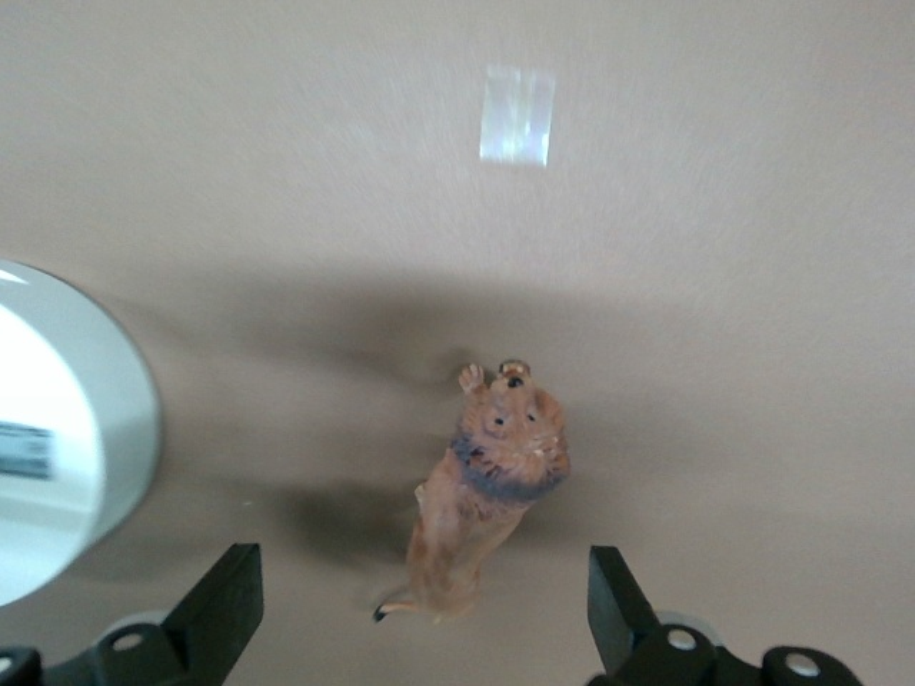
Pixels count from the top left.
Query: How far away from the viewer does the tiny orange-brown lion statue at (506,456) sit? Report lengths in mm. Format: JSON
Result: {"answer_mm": 138}
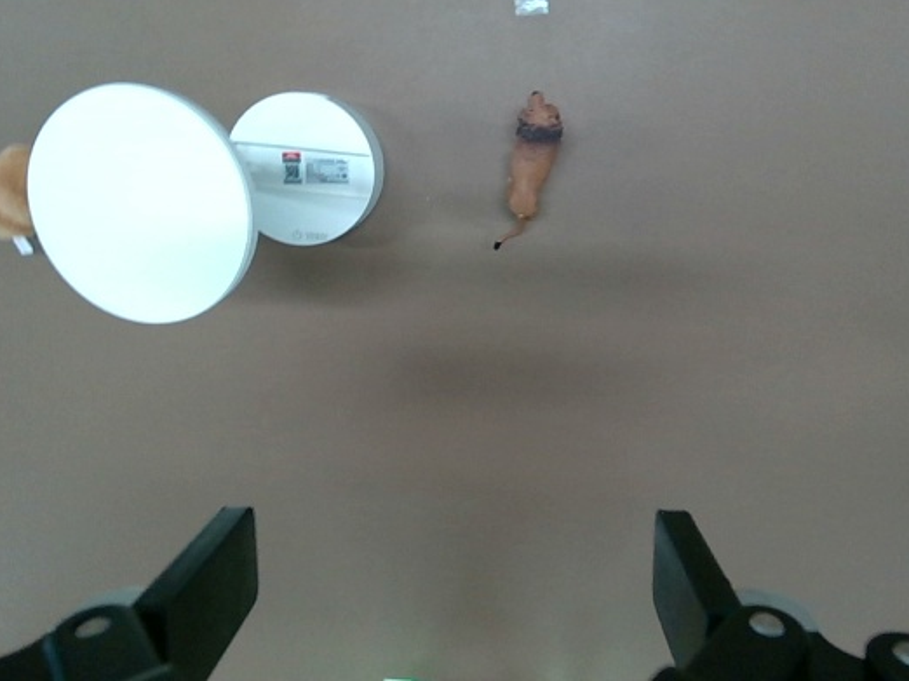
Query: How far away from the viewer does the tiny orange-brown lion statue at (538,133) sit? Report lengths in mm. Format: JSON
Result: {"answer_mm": 471}
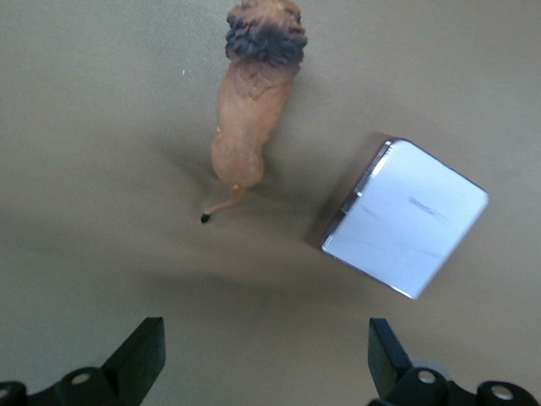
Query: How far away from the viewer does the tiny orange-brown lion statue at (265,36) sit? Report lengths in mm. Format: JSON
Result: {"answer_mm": 126}
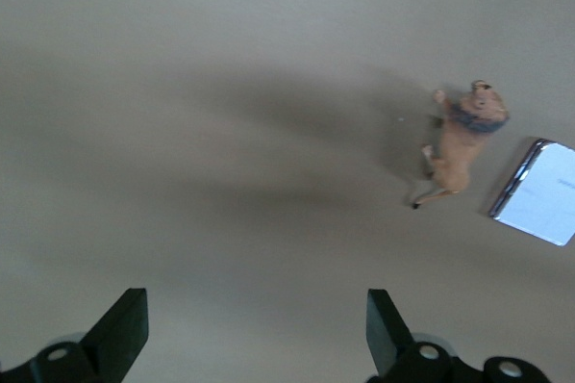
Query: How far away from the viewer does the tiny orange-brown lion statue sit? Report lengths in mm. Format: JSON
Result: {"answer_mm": 263}
